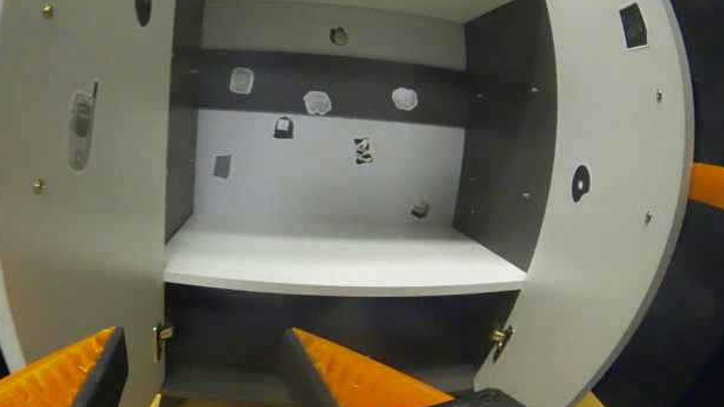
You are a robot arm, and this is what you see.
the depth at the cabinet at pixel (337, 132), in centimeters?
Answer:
65 cm
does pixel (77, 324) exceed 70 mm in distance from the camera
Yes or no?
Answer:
Yes
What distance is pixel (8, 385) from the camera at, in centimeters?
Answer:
6 cm
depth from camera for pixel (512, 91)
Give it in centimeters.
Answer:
53 cm
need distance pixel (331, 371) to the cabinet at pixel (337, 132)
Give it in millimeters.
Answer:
567 mm
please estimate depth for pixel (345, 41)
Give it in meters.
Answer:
0.61 m
